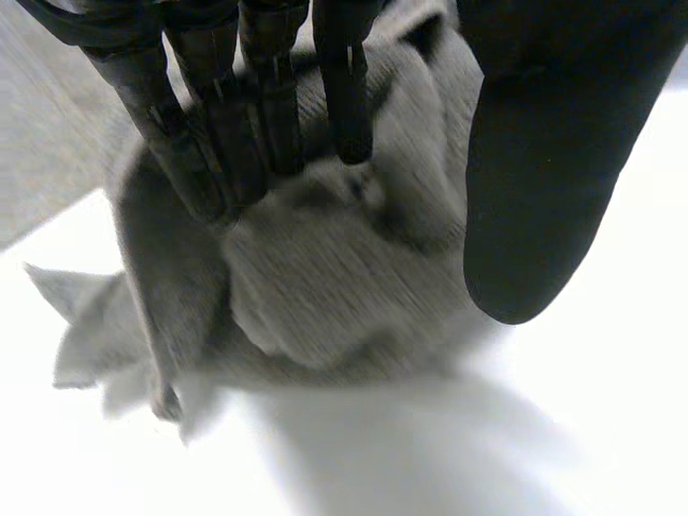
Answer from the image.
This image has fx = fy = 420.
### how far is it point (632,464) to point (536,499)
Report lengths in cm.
6.2 cm.

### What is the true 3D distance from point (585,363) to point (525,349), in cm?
4.0 cm.

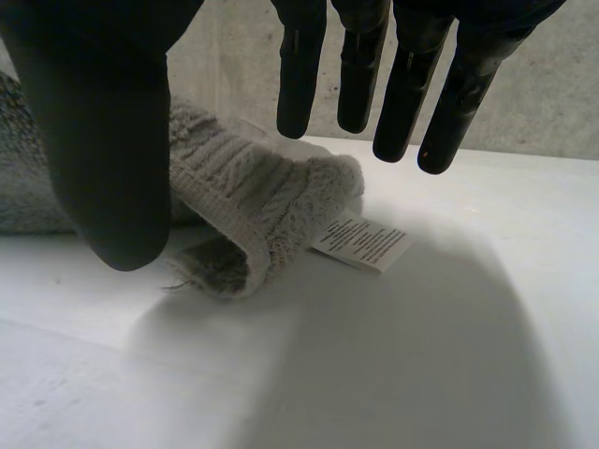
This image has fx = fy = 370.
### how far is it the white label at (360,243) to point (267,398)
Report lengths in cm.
16.1 cm.

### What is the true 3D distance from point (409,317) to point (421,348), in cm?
2.6 cm.

